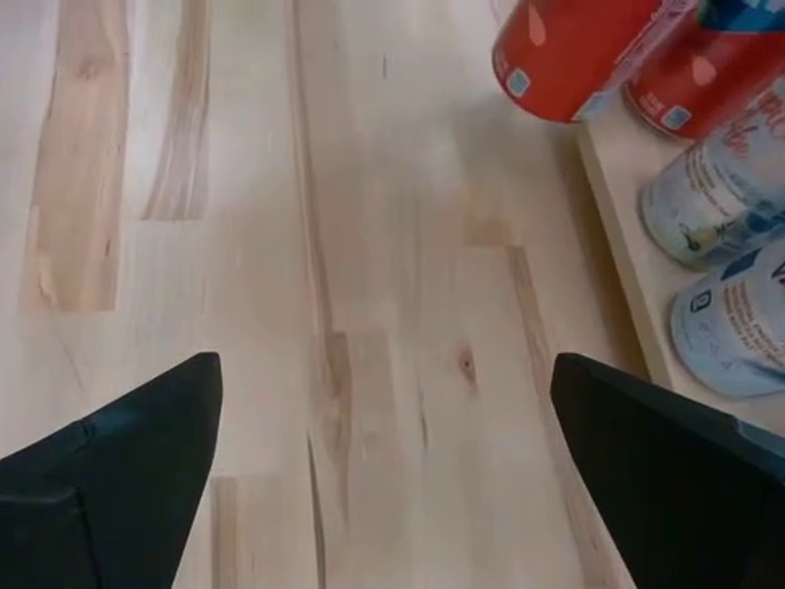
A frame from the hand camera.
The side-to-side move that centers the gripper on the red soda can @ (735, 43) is 164 mm right.
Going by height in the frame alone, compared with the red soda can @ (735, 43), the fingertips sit lower.
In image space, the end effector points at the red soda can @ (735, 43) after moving up.
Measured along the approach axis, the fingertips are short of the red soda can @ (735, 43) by 169 mm.
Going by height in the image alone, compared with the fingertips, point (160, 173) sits higher.
